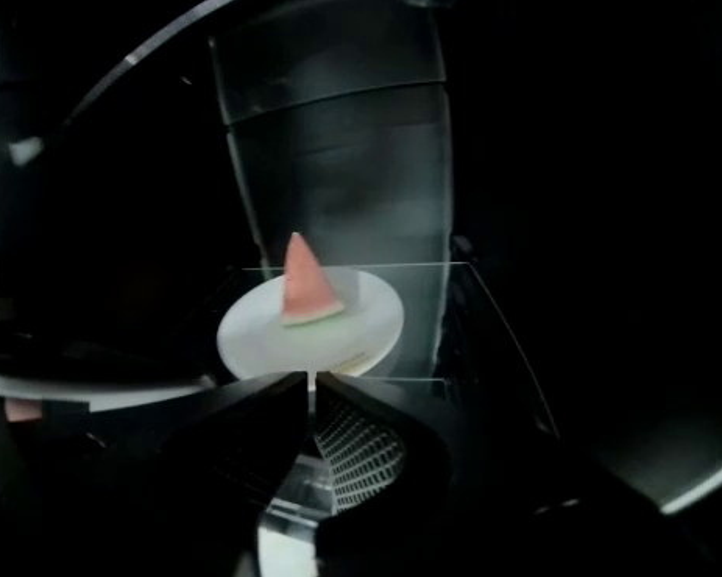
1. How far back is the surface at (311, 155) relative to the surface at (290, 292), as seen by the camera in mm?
79 mm
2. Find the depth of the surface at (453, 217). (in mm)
295 mm
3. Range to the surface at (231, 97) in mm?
217 mm
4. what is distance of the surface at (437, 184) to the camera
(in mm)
275 mm
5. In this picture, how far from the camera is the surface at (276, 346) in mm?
167 mm
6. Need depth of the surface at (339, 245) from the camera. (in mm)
324 mm
